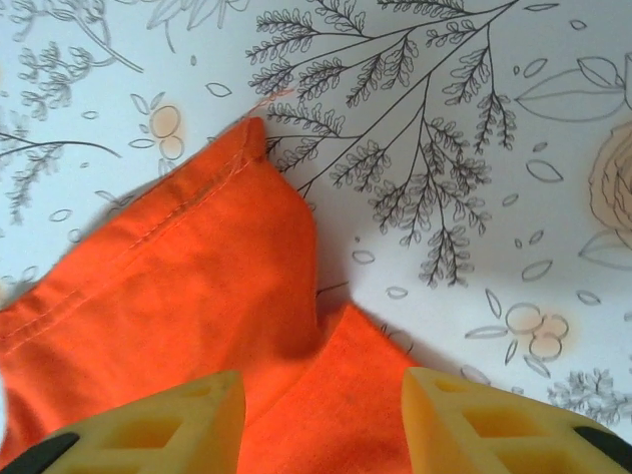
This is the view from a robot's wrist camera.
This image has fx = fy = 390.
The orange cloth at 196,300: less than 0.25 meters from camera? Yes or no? Yes.
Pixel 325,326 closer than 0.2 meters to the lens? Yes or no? Yes.
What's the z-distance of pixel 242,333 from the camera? 0.133 meters.
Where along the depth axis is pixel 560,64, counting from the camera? 0.105 meters.
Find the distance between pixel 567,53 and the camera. 0.104 meters.
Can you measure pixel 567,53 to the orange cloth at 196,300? 0.138 meters.
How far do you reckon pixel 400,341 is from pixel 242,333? 0.053 meters.
